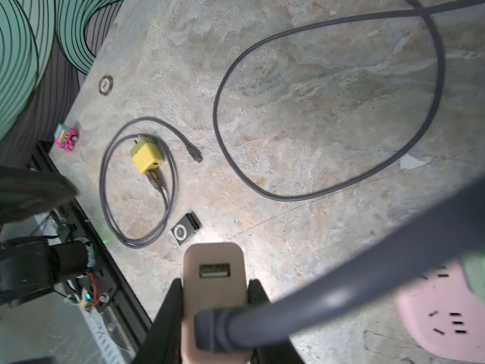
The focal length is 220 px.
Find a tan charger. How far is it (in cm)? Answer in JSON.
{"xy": [213, 258], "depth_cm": 8.7}
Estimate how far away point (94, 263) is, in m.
0.413
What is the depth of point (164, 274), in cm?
35.1
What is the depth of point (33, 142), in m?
0.526
